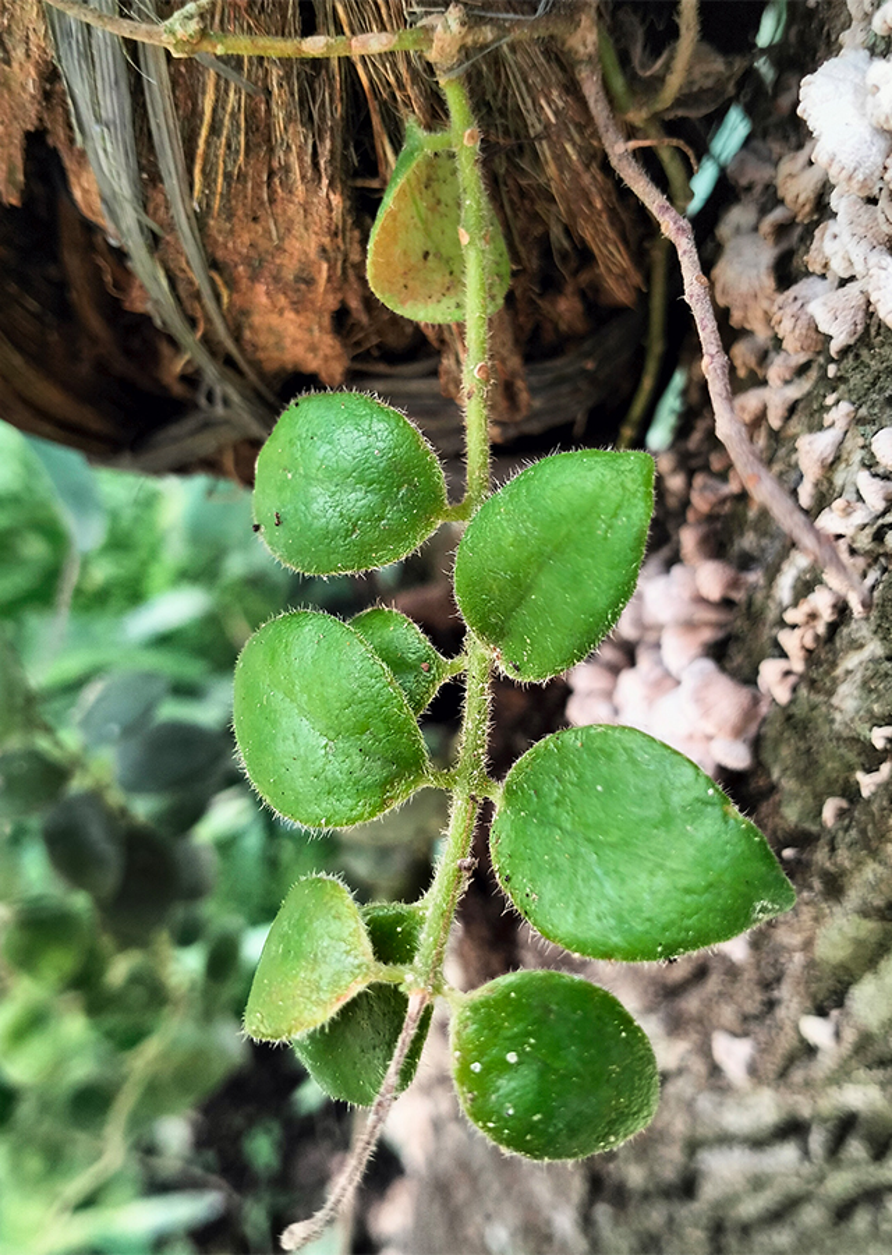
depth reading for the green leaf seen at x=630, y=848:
0.116 meters
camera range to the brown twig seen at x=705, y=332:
0.122 meters
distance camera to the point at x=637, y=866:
0.115 meters
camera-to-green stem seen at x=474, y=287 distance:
0.141 meters
